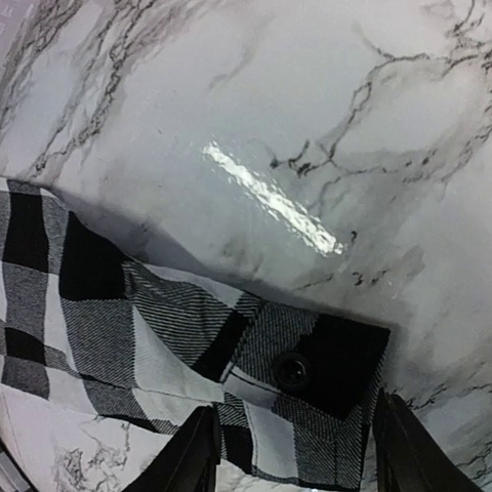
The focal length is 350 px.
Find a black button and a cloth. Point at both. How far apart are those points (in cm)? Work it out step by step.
Black button: pixel (291, 369), depth ≈ 10.6 cm
Cloth: pixel (86, 328), depth ≈ 13.0 cm
Difference across the image ≈ 8.6 cm
Depth difference = 13.0 − 10.6 = 2.4 cm
Total distance = √(difference across the image² + depth difference²) = √(8.6² + 2.4²) = 8.9 cm
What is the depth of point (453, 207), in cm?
10.2
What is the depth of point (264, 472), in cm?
11.6
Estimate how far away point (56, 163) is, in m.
0.14
